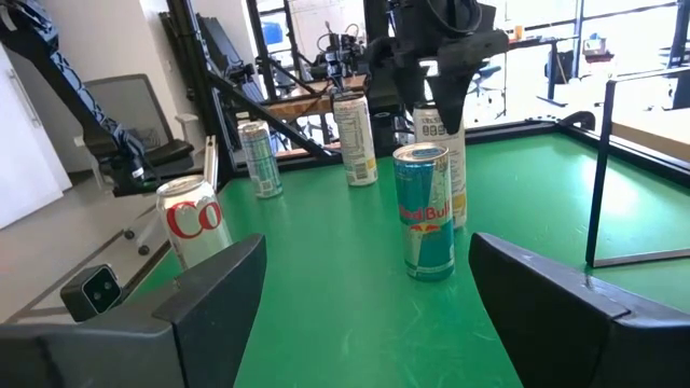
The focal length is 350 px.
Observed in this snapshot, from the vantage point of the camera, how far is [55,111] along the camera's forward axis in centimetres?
355.9

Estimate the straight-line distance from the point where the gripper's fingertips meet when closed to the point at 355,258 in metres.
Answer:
0.334

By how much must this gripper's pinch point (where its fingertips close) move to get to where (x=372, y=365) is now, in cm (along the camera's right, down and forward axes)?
(1.4, 12.3, 17.6)

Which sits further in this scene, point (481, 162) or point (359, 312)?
point (481, 162)

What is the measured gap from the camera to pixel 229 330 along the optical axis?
0.080 metres

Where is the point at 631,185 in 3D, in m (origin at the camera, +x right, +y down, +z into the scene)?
(0.412, -0.010, 0.495)

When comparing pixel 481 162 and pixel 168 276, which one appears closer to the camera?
pixel 168 276

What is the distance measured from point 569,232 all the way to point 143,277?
542mm

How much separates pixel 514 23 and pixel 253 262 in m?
4.036

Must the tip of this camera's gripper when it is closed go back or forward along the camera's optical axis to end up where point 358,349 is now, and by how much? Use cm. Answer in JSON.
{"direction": "forward", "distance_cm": 19.5}

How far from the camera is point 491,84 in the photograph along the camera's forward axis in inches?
135.51

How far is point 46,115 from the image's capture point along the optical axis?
3558 mm

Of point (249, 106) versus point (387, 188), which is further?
point (249, 106)

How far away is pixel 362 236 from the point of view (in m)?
0.483

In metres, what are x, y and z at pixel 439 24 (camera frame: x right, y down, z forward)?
(0.090, -0.157, 0.324)

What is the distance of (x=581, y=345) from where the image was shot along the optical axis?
0.065 metres

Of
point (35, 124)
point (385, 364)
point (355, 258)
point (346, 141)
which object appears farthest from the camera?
point (35, 124)

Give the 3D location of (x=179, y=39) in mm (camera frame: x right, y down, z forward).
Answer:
(-328, -309, 699)

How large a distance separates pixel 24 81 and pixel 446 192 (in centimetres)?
464.4

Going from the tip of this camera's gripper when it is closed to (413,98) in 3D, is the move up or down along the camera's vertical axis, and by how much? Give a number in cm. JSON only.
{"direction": "up", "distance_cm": 13.1}

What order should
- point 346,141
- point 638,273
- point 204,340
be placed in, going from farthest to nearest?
point 346,141
point 638,273
point 204,340

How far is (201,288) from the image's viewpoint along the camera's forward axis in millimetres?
70

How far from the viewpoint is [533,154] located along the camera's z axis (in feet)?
2.209

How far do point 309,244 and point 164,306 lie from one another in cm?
42.7

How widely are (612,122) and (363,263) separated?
11.02 inches

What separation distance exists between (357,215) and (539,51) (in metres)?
3.706

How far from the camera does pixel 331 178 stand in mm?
714
